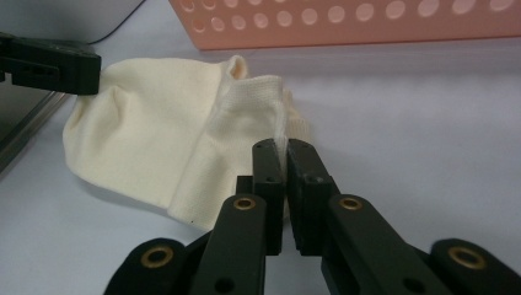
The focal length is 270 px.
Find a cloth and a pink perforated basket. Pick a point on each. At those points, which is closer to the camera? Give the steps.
Cloth: at (161, 134), depth ≈ 13.6 cm
Pink perforated basket: at (226, 23), depth ≈ 17.1 cm
Compare the depths: 13.6 < 17.1
Closer to the camera: cloth
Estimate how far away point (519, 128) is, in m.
0.11
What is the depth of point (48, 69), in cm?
14.3
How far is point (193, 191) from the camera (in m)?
0.10
